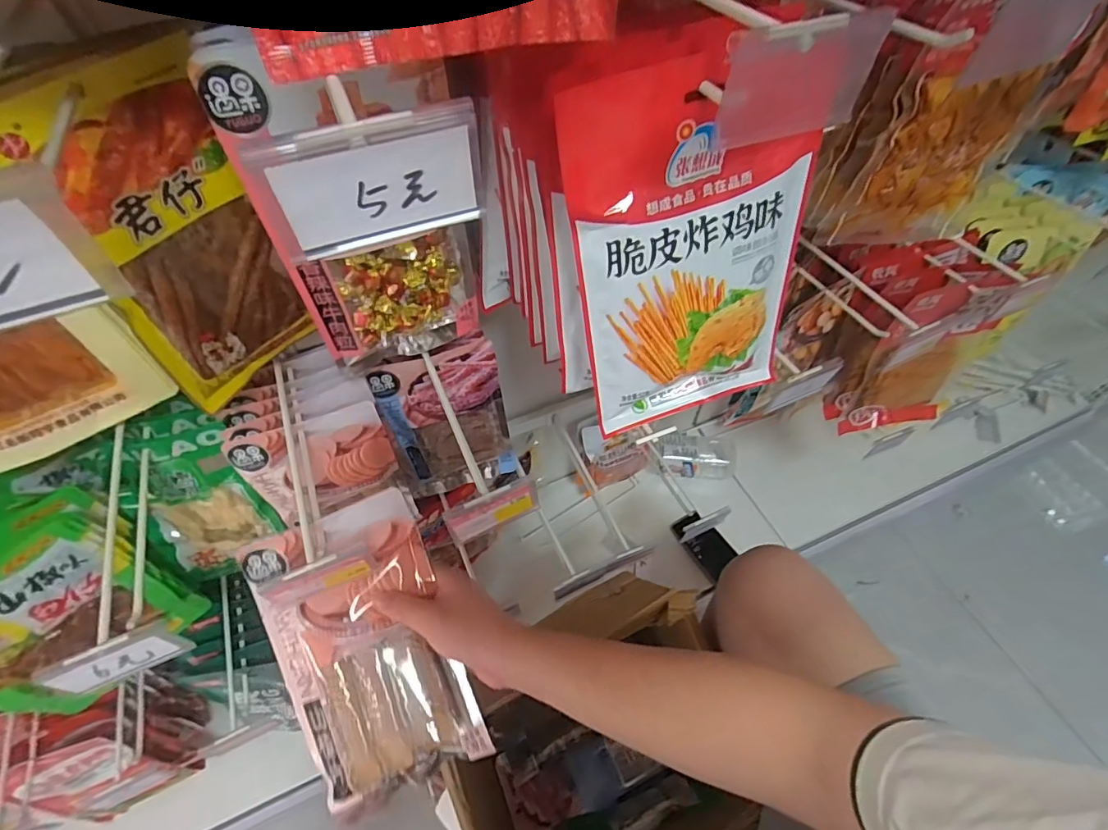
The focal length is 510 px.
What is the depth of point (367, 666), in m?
0.446
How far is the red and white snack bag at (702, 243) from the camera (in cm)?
36.6
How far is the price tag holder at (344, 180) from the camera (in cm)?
19.3
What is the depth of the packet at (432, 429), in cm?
67.2
